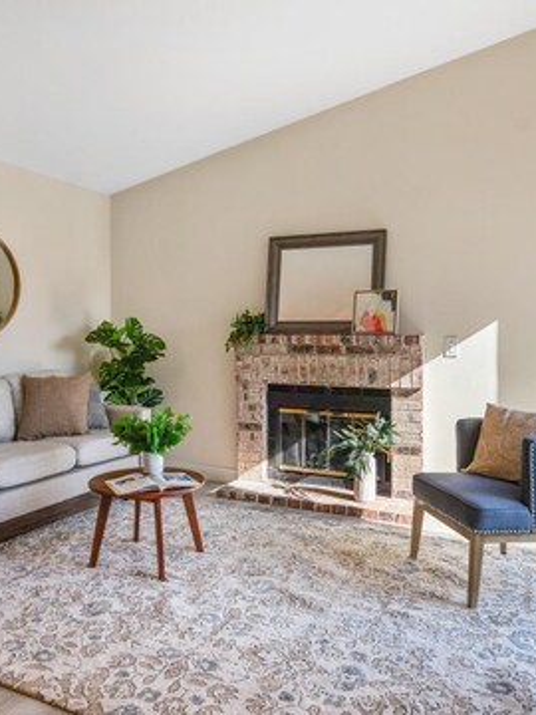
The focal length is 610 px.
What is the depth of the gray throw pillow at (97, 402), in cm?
457.8
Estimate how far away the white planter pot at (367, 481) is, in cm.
424.6
